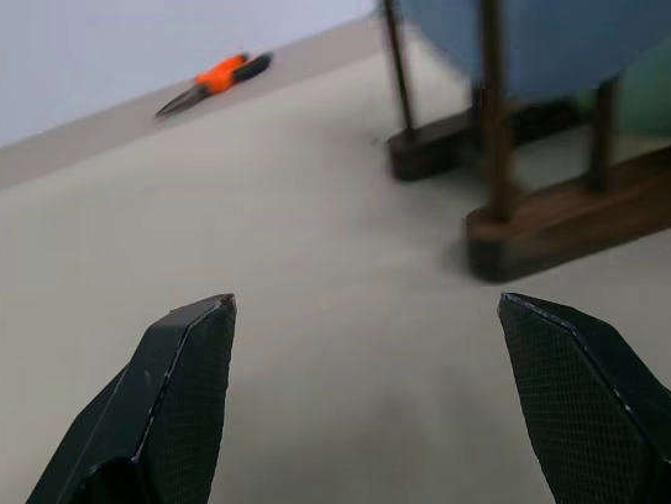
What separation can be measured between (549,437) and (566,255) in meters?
0.12

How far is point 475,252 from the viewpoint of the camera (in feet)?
0.61

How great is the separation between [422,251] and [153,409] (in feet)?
0.51

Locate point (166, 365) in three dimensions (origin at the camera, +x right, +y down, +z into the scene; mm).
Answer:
(-24, 16, 68)

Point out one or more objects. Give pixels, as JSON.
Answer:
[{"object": "blue plate", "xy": [569, 31]}]

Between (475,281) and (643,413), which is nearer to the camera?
(643,413)

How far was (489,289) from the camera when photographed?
0.18 metres

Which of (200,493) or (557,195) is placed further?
(557,195)

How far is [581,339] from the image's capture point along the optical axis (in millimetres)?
75

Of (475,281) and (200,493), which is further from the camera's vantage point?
(475,281)

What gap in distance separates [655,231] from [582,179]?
3.2 cm

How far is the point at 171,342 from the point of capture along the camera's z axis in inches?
2.86

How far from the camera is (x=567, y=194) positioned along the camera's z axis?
0.629ft

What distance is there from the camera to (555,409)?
8.0cm

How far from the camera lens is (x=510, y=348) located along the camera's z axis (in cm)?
9.9

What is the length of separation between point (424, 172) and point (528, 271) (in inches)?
3.77

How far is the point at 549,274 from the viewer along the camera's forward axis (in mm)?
178

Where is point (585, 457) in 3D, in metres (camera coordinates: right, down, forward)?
(0.037, 0.030, 0.071)
